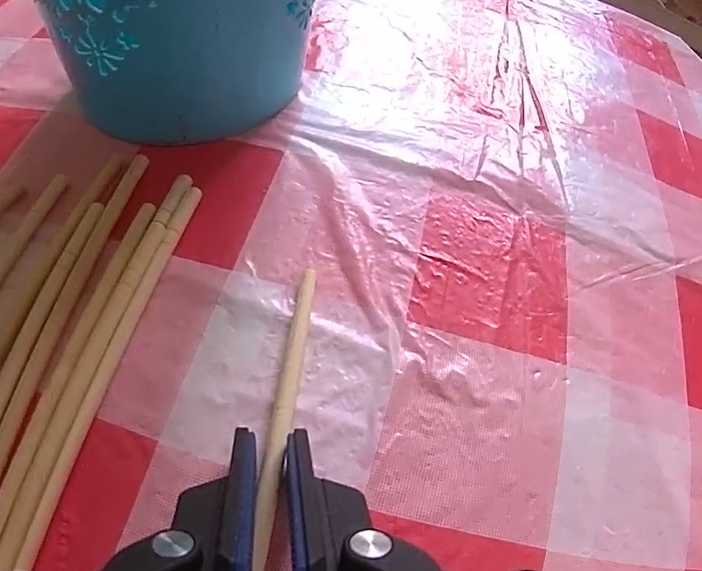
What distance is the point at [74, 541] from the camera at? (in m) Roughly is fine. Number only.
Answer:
0.10
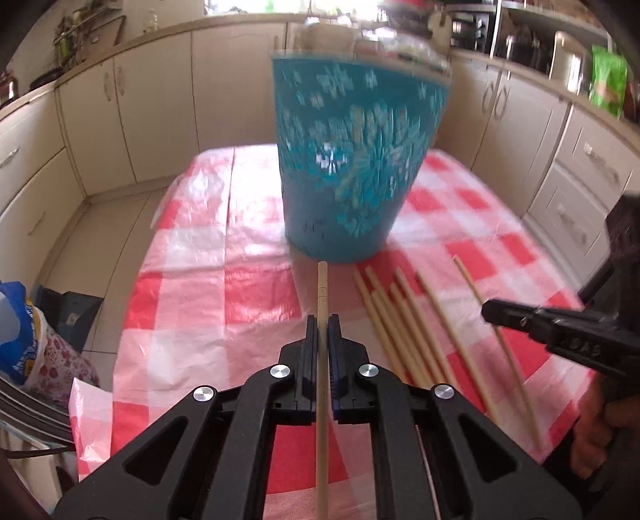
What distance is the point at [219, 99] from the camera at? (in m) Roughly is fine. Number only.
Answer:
0.79
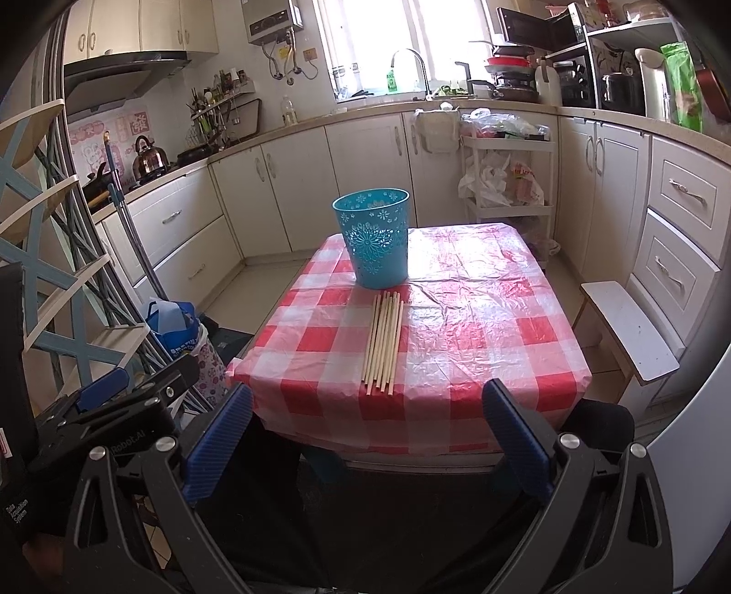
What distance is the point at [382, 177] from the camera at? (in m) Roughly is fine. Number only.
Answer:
1.25
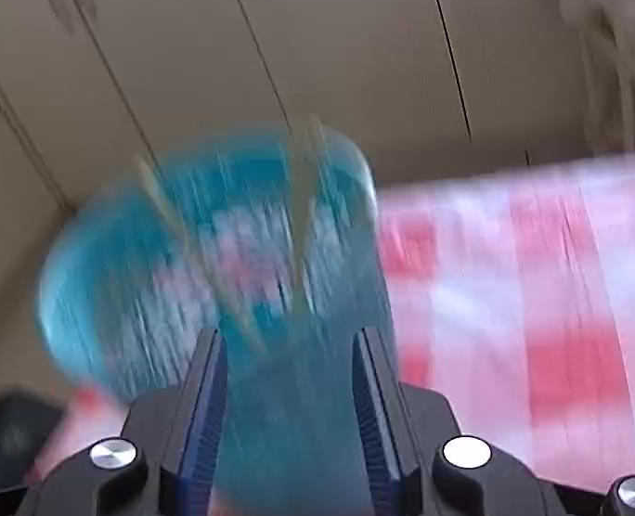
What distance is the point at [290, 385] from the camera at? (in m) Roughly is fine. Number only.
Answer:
0.17
